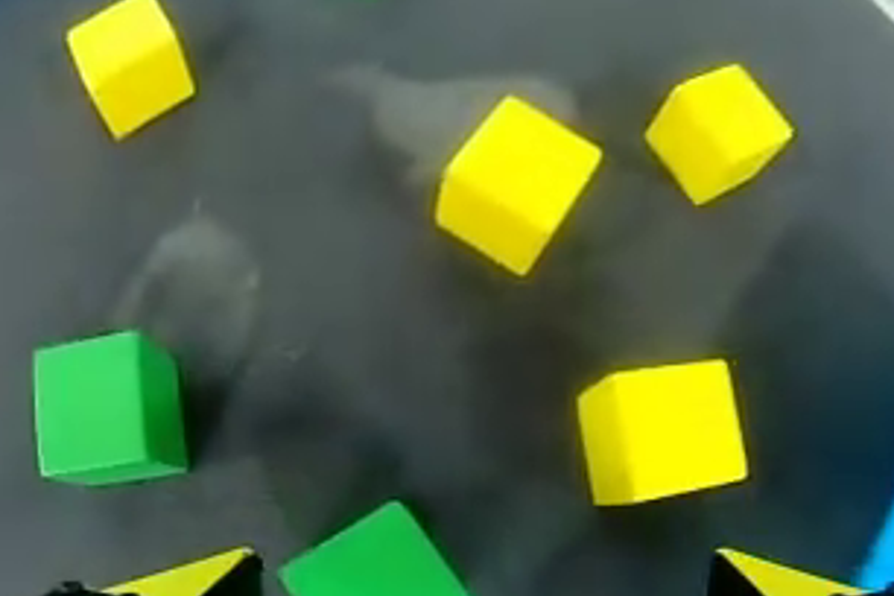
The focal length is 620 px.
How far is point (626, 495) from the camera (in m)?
0.134
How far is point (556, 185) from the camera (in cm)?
14.6
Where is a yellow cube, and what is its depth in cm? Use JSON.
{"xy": [661, 433], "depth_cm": 13.3}
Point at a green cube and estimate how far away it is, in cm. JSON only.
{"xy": [378, 585], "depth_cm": 11.4}
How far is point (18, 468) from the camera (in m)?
0.129
